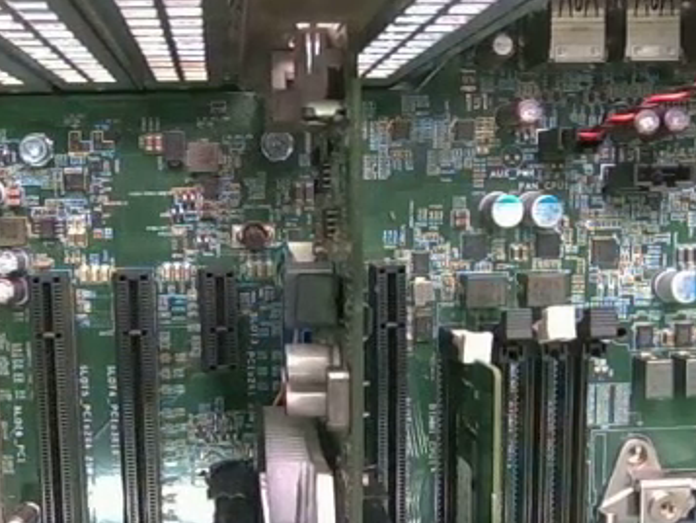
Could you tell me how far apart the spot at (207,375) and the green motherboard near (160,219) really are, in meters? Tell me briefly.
The distance separating the spot at (207,375) and the green motherboard near (160,219) is roughly 0.040 meters.
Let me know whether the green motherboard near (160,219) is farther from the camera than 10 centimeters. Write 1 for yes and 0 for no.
1
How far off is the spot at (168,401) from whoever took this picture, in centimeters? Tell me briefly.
In camera coordinates, the spot at (168,401) has a depth of 18.8 centimeters.
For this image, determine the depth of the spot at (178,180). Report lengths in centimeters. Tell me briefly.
The depth of the spot at (178,180) is 18.5 centimeters.
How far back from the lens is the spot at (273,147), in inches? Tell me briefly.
The spot at (273,147) has a depth from the camera of 7.4 inches.
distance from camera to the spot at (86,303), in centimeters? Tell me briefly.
In camera coordinates, the spot at (86,303) has a depth of 18.3 centimeters.
